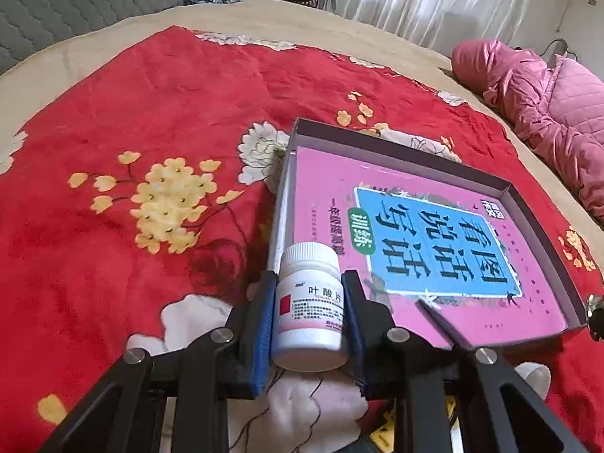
| far object the white pill bottle vs the white cap @ (310, 254) | white cap |
| the white pill bottle measured width (inches) | 0.9 |
| the white pill bottle @ (307, 336) to the white cap @ (310, 254) straight line (inches) | 1.4 |
